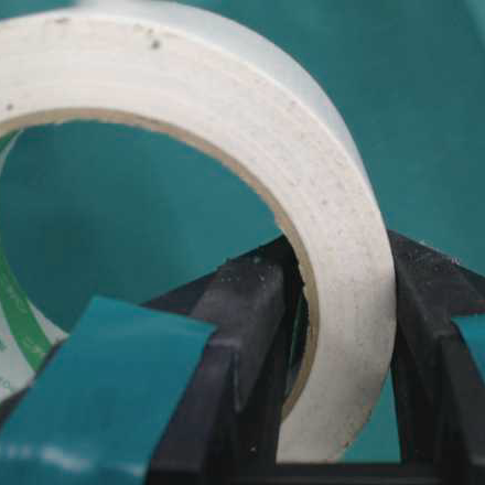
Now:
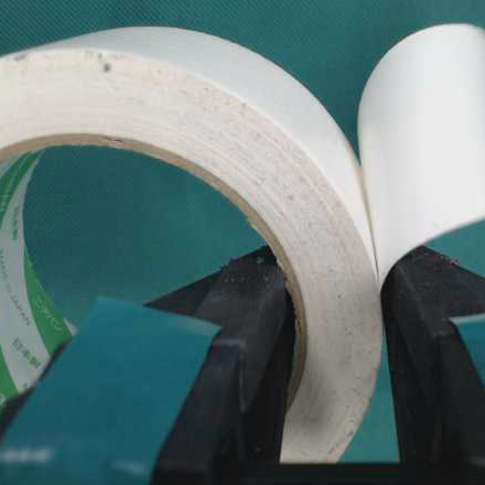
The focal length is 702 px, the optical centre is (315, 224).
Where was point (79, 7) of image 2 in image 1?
[130, 273]
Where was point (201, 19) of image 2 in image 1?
[223, 250]
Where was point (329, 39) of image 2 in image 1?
hidden
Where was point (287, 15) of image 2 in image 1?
hidden
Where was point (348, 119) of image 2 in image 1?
hidden
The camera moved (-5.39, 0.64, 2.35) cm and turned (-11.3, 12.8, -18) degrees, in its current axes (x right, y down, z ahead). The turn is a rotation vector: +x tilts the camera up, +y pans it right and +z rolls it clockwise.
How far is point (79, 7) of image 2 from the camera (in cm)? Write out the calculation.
In image 1: (130, 273)
Lens distortion: small
With the camera's turn undone = (130, 273) rotated by (11.3, -12.8, 18) degrees = (-38, 41)
Parallax in x = -38 - 79 = -117 px
Pixels from centre = -38 - 315 = -353 px
Depth = (focal length * move right - pixels from centre * move ahead) / parallax = (702 * (-5.39) - (-353) * 2.35) / (-117) = (-3783.78 - (-829.55)) / (-117) = -2954.23 / (-117) = 25.2 cm
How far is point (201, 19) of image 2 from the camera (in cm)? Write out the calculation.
In image 1: (223, 250)
Lens distortion: small
With the camera's turn undone = (223, 250) rotated by (11.3, -12.8, 18) degrees = (74, 52)
Parallax in x = 74 - 201 = -127 px
Pixels from centre = 74 - 315 = -241 px
Depth = (focal length * move right - pixels from centre * move ahead) / parallax = (702 * (-5.39) - (-241) * 2.35) / (-127) = (-3783.78 - (-566.35)) / (-127) = -3217.43 / (-127) = 25.3 cm
